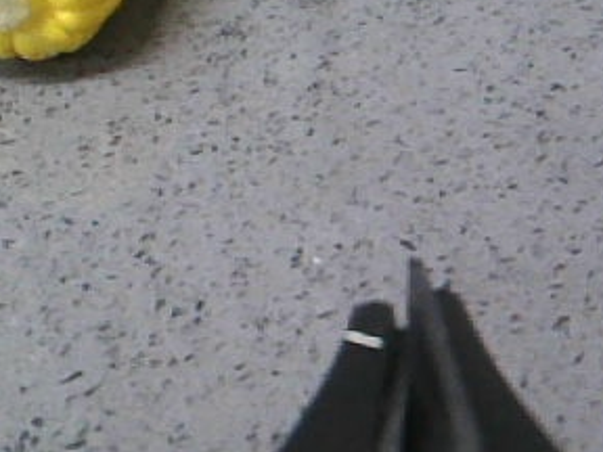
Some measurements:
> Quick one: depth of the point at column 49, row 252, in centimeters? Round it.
approx. 21 centimeters
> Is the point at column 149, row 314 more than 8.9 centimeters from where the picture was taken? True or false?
true
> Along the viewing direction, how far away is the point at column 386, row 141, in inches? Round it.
approx. 9 inches
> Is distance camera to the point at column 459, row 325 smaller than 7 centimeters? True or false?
false
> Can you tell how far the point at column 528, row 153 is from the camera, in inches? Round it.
approx. 8 inches
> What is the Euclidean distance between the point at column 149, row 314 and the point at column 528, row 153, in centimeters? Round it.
approx. 8 centimeters
